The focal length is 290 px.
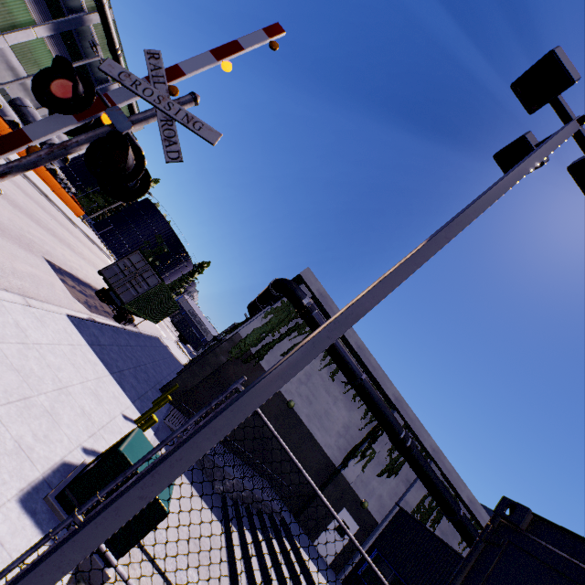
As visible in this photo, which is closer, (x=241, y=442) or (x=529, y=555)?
(x=529, y=555)

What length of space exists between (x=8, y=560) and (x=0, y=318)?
16.2 feet

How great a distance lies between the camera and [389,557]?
15.3 m

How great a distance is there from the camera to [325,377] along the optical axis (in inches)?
714

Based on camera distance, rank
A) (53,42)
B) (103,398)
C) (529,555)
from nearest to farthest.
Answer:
(529,555)
(103,398)
(53,42)

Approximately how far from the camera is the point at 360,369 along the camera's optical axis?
57.1 feet

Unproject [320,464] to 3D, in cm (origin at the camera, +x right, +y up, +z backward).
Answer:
(163, -1007, -1709)

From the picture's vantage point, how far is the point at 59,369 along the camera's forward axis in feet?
23.1

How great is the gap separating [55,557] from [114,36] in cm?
4307

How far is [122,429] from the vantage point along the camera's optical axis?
797 cm

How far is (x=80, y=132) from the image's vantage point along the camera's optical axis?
4.52 meters

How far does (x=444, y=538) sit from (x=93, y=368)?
22236 mm

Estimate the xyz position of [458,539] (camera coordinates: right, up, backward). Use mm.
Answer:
(10449, -15572, -18422)

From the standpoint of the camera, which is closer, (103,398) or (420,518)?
(103,398)

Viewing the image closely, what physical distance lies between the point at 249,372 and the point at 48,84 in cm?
1491

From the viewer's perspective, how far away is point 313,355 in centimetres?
283

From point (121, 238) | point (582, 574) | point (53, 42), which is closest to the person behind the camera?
point (582, 574)

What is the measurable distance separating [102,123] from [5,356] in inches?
183

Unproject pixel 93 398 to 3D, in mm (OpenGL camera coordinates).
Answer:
(-5193, -2782, -7641)

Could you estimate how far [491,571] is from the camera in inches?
84.3

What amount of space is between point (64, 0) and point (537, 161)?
41.3 metres

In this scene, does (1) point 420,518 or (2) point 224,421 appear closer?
(2) point 224,421

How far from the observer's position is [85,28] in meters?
29.5
